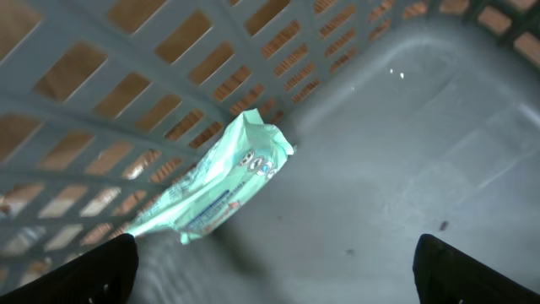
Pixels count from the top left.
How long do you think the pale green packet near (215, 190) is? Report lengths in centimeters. 10.9 cm.
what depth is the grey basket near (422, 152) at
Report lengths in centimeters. 21.1 cm.
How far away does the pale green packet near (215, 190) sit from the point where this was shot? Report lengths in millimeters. 194 mm.
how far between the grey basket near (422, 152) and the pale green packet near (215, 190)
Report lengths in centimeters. 16.0 cm.
